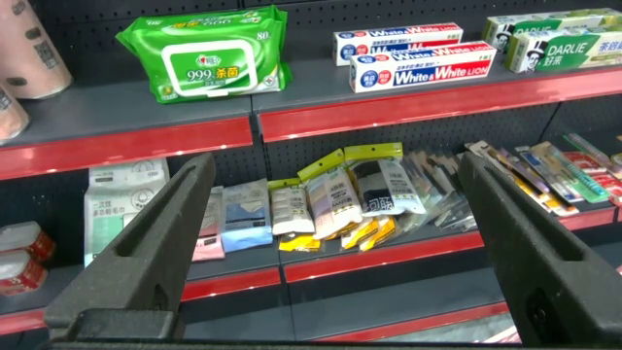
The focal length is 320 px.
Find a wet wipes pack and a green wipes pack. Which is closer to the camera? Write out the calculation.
Wet wipes pack: at (247, 231), depth ≈ 73.6 cm
Green wipes pack: at (208, 53), depth ≈ 41.1 cm
Compare the depths: 41.1 < 73.6
Answer: green wipes pack
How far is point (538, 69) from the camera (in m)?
0.479
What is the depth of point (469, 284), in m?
1.022
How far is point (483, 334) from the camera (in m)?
0.978
